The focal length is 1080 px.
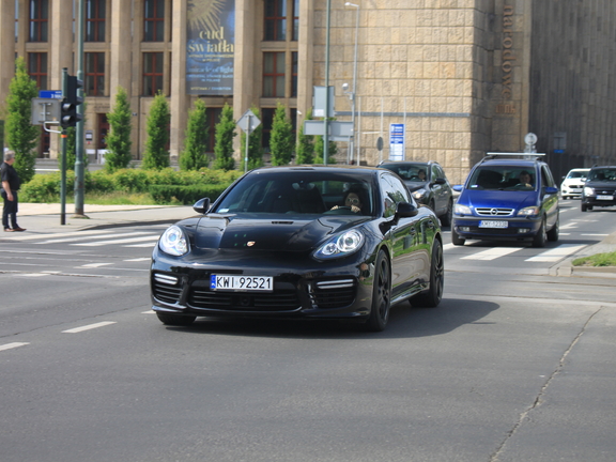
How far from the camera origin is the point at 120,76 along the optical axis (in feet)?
255

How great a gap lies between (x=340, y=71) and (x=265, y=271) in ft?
229

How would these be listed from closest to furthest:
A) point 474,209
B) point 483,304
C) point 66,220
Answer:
point 483,304, point 474,209, point 66,220

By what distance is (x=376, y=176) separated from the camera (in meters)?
10.4

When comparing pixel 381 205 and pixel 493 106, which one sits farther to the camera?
pixel 493 106

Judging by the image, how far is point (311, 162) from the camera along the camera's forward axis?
71003mm

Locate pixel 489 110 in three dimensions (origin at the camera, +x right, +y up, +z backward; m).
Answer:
(12.94, 8.59, -77.52)

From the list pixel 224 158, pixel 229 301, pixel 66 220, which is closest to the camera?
pixel 229 301

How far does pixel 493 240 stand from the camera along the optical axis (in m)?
21.6

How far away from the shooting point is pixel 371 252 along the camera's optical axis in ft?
29.7

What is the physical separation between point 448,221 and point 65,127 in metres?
10.3

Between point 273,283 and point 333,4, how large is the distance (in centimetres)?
7065

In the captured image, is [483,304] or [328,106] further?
[328,106]

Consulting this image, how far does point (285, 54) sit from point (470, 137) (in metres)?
15.3

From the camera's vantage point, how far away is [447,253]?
1925 cm

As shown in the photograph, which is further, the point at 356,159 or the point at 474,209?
the point at 356,159

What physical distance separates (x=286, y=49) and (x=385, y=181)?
69592mm

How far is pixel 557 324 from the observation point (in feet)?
33.2

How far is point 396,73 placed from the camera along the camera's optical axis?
75.5 meters

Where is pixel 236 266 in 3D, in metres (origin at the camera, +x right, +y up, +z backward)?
(-0.57, -0.29, -8.65)

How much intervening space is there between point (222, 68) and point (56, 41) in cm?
1212

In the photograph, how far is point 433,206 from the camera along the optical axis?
88.6 ft

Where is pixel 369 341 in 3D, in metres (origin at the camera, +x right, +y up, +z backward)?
(0.50, -0.90, -8.82)
